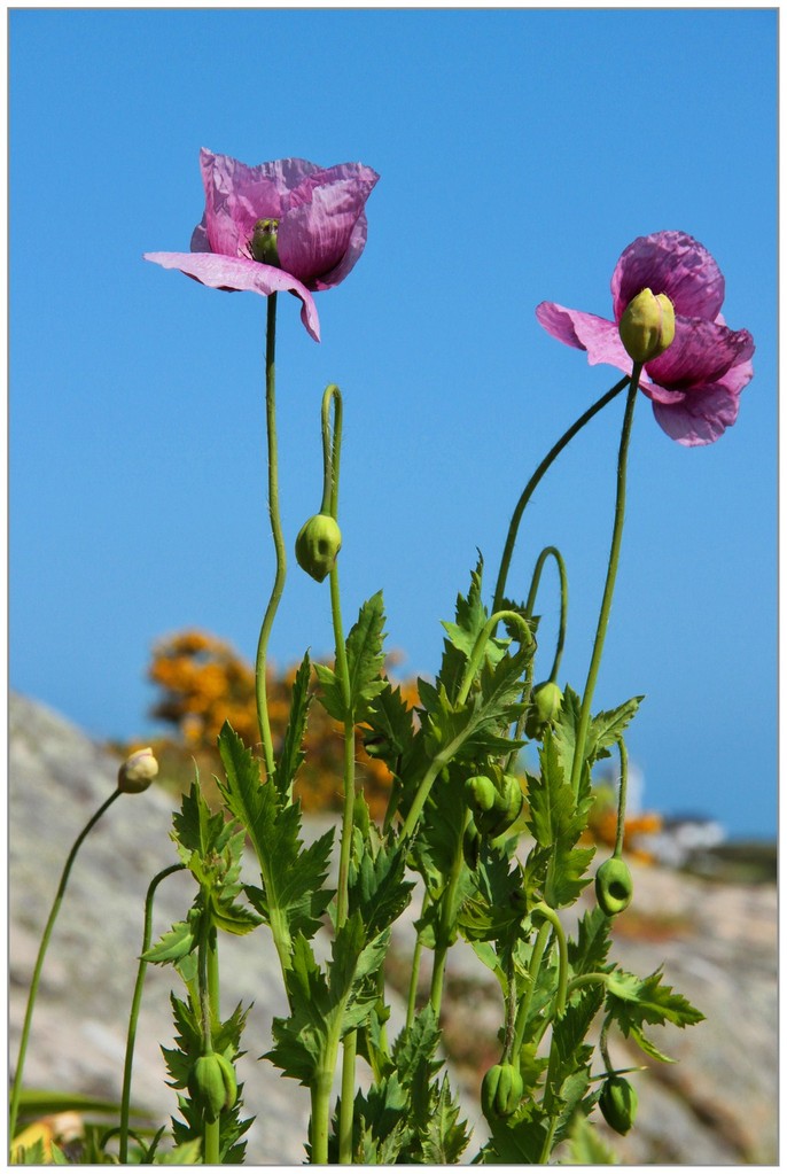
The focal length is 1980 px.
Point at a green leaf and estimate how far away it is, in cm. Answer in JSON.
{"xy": [274, 844], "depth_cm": 63.5}
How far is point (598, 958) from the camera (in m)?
0.708
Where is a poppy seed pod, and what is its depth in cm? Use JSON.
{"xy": [647, 325], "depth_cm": 64.7}
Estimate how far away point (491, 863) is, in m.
0.662
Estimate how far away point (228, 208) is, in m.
0.683
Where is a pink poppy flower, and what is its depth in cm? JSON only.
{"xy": [275, 226], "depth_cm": 68.2}
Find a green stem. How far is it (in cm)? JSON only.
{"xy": [277, 541], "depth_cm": 64.5}
